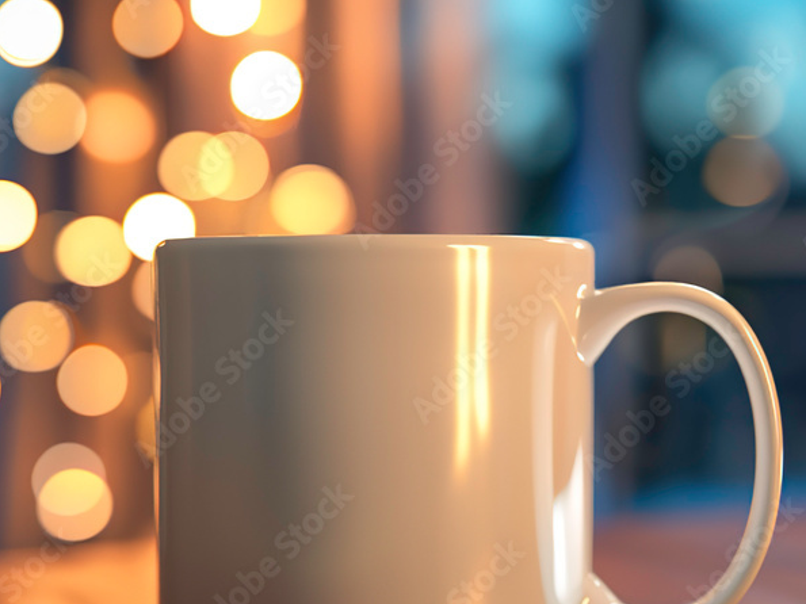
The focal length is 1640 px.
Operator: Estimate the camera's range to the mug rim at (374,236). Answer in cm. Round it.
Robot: It's 30 centimetres away.
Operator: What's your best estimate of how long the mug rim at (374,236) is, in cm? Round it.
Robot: My estimate is 8 centimetres.
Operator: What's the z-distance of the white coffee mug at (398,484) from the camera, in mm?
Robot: It's about 299 millimetres away.
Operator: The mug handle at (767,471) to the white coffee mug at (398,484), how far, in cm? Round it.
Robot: Straight line: 8 centimetres.
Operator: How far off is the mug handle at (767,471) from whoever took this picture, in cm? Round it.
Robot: 32 centimetres.
